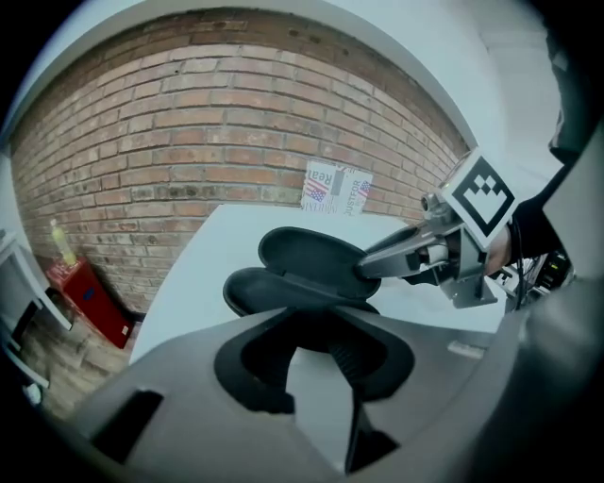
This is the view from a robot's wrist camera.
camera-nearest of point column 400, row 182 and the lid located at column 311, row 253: The lid located at column 311, row 253.
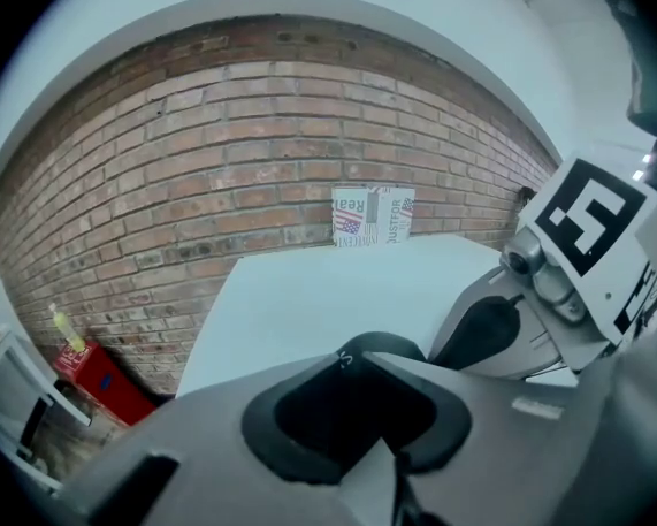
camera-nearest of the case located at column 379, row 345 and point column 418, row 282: The case located at column 379, row 345.
